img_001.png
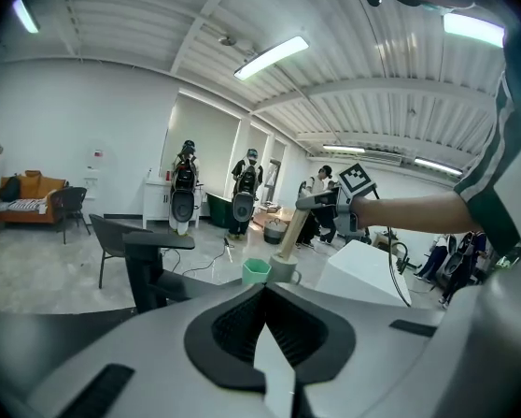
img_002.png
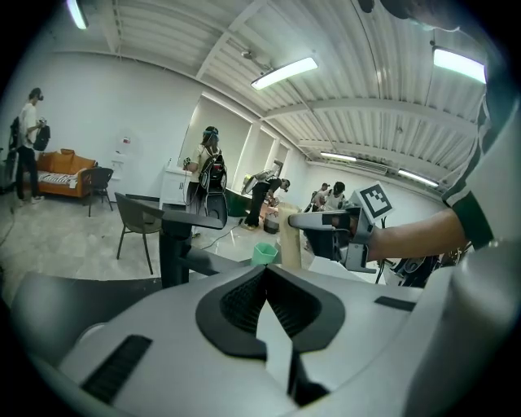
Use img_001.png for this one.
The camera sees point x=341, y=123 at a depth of 2.7 m.
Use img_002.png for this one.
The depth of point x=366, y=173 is 3.4 m.
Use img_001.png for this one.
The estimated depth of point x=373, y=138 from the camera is 2.6 m.
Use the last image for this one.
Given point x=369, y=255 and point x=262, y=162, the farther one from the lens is point x=262, y=162.
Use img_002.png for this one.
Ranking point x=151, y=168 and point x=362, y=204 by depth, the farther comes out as point x=151, y=168.
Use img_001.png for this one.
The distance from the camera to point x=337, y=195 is 0.3 m.
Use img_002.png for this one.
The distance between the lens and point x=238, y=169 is 3.4 m.
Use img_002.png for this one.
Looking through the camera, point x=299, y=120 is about 2.9 m away.
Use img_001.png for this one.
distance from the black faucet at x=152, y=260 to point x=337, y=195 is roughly 0.4 m
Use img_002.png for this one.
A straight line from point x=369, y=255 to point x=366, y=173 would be 4.9 m long.
